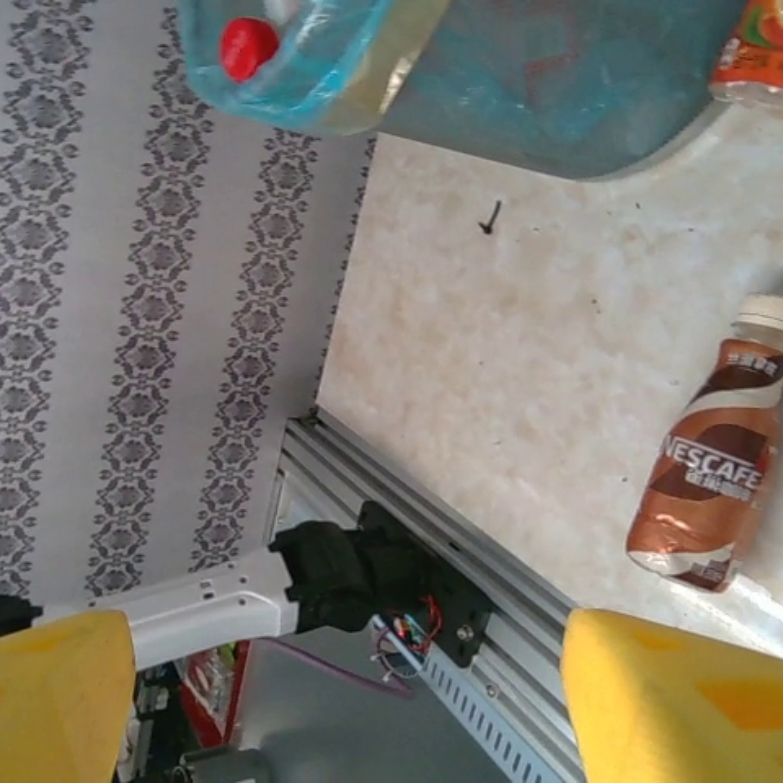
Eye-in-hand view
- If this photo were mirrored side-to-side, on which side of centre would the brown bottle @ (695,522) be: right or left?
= left
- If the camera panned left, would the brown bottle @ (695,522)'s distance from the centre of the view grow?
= yes
